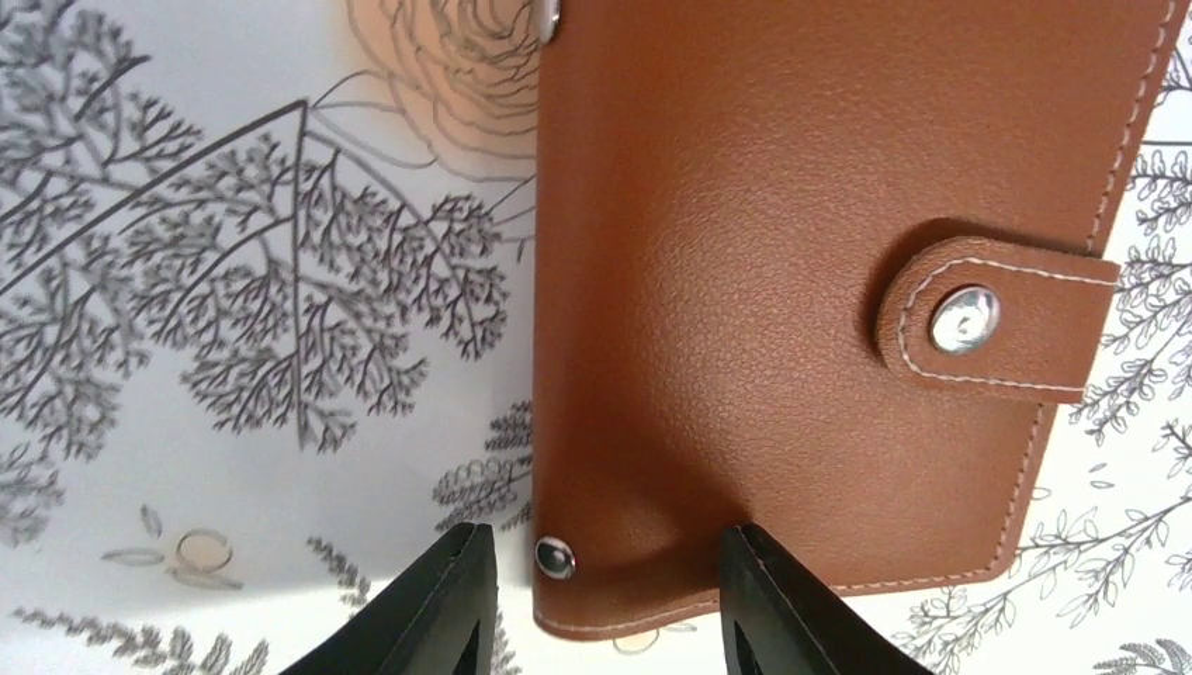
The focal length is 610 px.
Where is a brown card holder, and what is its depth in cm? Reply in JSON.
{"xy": [825, 161], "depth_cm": 7.5}
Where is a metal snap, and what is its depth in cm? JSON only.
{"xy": [966, 317], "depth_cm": 8.1}
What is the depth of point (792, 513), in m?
0.09
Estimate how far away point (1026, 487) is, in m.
0.10
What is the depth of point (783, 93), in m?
0.07
